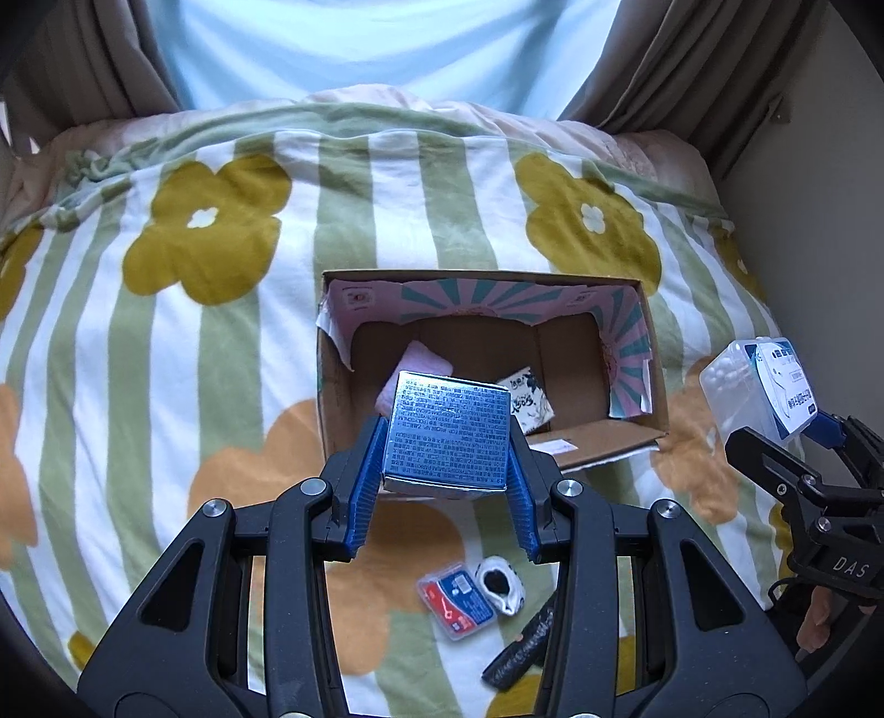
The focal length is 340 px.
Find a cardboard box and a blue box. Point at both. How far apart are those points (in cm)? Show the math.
Cardboard box: at (486, 347), depth ≈ 37.1 cm
Blue box: at (446, 447), depth ≈ 9.4 cm
Gap across the image ≈ 5.2 cm
Depth gap = 37.1 − 9.4 = 27.7 cm
Distance = √(gap across the image² + depth gap²) = √(5.2² + 27.7²) = 28.2 cm
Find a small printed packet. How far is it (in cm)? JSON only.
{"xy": [449, 592], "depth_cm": 25.8}
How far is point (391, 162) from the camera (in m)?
0.44
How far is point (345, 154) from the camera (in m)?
0.42
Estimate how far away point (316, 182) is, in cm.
41.2
